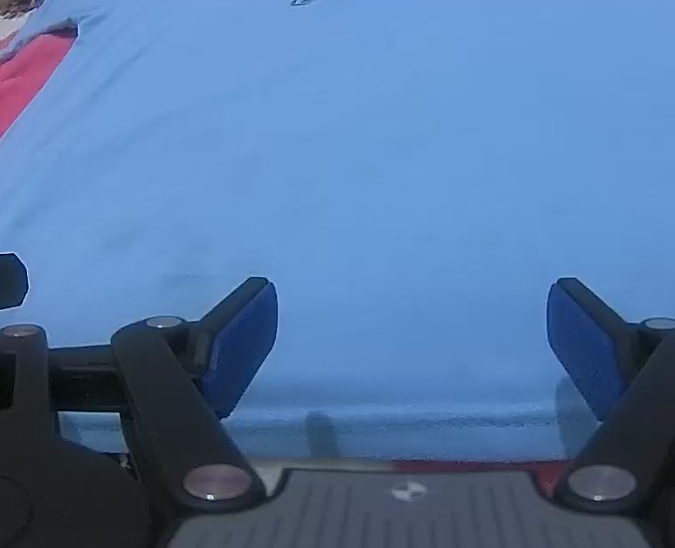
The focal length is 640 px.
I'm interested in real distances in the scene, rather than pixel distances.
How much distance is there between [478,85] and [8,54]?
432 mm

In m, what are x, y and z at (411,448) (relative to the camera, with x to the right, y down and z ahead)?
(0.020, 0.049, 0.177)

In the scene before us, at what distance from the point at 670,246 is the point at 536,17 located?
167 mm

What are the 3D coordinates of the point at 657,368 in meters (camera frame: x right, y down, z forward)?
(0.042, 0.014, 0.079)

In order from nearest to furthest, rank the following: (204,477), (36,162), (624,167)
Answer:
1. (204,477)
2. (624,167)
3. (36,162)

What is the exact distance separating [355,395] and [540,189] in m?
0.097

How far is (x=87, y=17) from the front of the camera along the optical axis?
48.0 cm

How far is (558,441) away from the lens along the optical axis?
0.165 metres

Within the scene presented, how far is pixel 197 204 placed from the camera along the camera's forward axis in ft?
0.901

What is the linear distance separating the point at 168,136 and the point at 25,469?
28.4 cm

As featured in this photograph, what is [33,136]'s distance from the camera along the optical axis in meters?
0.377

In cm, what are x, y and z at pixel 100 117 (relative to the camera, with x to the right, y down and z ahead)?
(-14.2, -8.8, 36.3)

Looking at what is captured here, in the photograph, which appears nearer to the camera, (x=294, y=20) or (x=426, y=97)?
(x=426, y=97)

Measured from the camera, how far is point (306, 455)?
7.36 inches

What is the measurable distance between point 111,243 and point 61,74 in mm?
232

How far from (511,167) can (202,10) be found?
0.986 ft

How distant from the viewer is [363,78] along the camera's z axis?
305 millimetres

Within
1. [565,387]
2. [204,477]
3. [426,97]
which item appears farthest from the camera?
[426,97]

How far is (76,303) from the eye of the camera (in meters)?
0.253

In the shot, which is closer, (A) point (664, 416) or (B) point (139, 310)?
(A) point (664, 416)

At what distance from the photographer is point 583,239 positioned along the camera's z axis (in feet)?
0.653

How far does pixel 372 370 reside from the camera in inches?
7.63

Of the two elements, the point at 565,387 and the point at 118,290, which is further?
the point at 118,290
